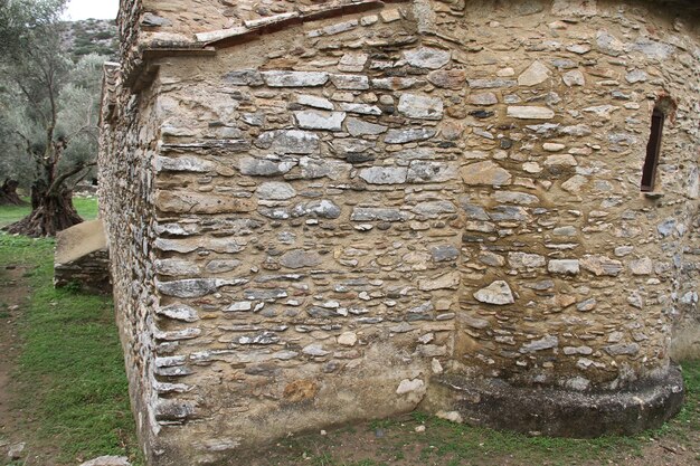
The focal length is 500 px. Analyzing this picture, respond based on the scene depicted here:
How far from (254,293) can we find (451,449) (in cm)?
203

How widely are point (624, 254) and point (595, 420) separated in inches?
56.2

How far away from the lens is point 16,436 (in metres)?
4.60

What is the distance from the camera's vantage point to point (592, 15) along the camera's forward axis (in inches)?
161

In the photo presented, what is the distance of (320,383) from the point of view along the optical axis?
418cm

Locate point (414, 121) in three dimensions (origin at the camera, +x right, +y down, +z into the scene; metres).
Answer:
(0.54, -0.93, 4.20)

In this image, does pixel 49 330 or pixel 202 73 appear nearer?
pixel 202 73

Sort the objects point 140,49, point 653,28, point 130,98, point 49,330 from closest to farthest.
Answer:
point 140,49
point 653,28
point 130,98
point 49,330

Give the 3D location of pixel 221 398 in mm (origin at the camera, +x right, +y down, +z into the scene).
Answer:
(-983, 1271, 3865)

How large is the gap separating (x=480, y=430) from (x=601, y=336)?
1310mm

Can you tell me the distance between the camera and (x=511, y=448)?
4.11 metres

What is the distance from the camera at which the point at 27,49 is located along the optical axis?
12.7m

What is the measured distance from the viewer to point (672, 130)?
4578 mm

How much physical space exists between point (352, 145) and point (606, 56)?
220cm

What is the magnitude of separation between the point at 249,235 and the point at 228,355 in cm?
94

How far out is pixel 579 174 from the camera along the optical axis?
4.15 metres

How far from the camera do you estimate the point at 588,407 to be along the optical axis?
4.21 m

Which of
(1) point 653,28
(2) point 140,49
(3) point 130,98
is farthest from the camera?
(3) point 130,98

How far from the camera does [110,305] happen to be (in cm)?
860

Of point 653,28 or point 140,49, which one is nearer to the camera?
point 140,49

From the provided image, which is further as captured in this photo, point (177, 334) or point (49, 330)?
point (49, 330)

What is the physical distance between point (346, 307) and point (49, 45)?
15.1 meters

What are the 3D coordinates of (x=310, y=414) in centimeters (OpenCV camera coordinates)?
(-33, 150, 418)
